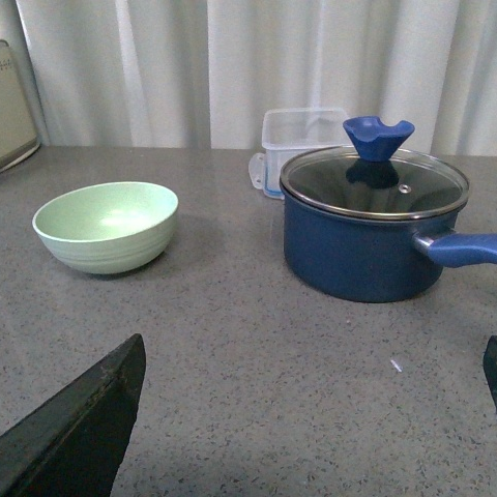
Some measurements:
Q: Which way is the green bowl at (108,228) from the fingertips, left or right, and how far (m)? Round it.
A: Left by 0.19 m
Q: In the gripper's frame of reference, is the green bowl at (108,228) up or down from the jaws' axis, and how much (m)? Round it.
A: Down by 0.13 m
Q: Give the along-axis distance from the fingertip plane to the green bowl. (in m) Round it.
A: 0.33 m
